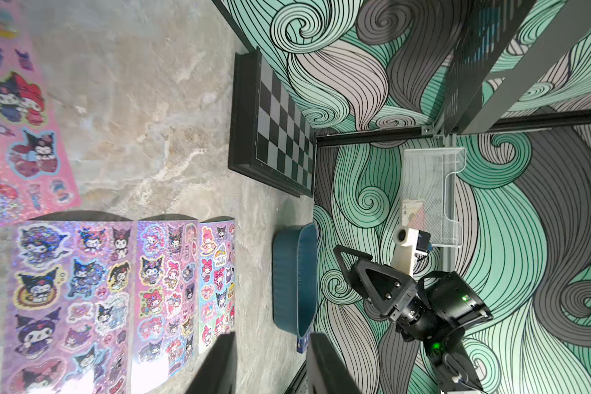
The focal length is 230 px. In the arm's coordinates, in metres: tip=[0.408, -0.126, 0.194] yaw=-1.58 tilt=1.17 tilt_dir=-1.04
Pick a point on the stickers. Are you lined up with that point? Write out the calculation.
Stickers: pixel (69, 304)
Where the gripper would land if it went straight down: (53, 285)
Error right in the image ≈ 0.010 m
Error up in the image ≈ -0.017 m
Image right, in the arm's axes = (cos(yaw), sin(yaw)) = (cos(-1.58), sin(-1.58)) = (-0.009, -1.000)
Image up, in the arm's axes = (-sin(yaw), cos(yaw)) = (1.000, -0.009)
Move = error right · image right + error up · image up = 0.010 · (-0.009, -1.000) + (-0.017) · (1.000, -0.009) = (-0.017, -0.010) m
New position = tip + move = (0.408, -0.126) + (-0.017, -0.010) = (0.391, -0.136) m
Length of the move = √((-0.017)² + (-0.010)²) = 0.01972 m
Lined up (within 0.02 m)? 0.01972 < 0.02, so yes
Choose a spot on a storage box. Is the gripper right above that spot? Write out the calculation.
Storage box: pixel (287, 278)
Where the gripper would land if it went straight down: (53, 285)
Error right in the image ≈ 0.384 m
Error up in the image ≈ -0.078 m (as if seen from straight overhead; perspective puts the point's pixel above the landing spot)
Image right, in the arm's axes = (cos(yaw), sin(yaw)) = (cos(-1.58), sin(-1.58)) = (-0.009, -1.000)
Image up, in the arm's axes = (-sin(yaw), cos(yaw)) = (1.000, -0.009)
Move = error right · image right + error up · image up = 0.384 · (-0.009, -1.000) + (-0.078) · (1.000, -0.009) = (-0.081, -0.383) m
New position = tip + move = (0.408, -0.126) + (-0.081, -0.383) = (0.327, -0.509) m
Length of the move = √((-0.081)² + (-0.383)²) = 0.391 m
Lined up (within 0.02 m)? 0.391 ≥ 0.02, so no
